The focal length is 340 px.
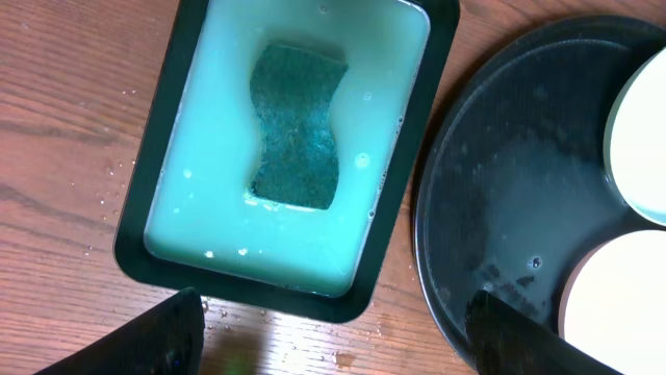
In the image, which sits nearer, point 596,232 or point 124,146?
point 124,146

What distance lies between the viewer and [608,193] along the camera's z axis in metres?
0.333

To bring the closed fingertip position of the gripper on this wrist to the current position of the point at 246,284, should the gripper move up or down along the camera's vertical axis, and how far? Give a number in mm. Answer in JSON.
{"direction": "down", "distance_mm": 45}

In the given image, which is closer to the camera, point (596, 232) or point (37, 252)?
point (37, 252)

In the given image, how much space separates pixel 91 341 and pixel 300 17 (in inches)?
11.95

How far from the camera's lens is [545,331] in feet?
0.228

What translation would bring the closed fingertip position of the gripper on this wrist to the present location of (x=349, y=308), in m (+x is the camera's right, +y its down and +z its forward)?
(0.012, 0.068, 0.188)

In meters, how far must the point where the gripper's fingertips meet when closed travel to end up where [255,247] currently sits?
0.193

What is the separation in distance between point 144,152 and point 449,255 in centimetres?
26.8

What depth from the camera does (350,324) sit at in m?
0.303

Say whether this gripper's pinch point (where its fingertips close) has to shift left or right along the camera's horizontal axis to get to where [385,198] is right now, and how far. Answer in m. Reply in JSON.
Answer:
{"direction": "right", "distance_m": 0.043}

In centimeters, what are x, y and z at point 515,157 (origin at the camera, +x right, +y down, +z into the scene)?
(16.5, -2.7, 31.0)

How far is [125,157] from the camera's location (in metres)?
0.254

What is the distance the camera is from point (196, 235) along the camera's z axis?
0.264m

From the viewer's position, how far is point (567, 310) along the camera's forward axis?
12.88 inches

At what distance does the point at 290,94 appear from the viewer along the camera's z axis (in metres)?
0.264

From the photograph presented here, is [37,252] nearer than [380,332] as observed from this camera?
Yes

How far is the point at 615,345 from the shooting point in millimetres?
336

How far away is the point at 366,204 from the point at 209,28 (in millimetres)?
184

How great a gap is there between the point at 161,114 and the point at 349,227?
0.561ft

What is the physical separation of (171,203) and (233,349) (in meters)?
0.134

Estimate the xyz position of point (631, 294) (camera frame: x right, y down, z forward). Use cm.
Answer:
(29.8, 10.8, 33.7)

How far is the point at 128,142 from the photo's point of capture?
0.253m

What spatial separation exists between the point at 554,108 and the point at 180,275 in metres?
0.354

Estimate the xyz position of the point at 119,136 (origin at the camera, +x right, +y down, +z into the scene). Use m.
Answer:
(-0.163, -0.038, 0.251)
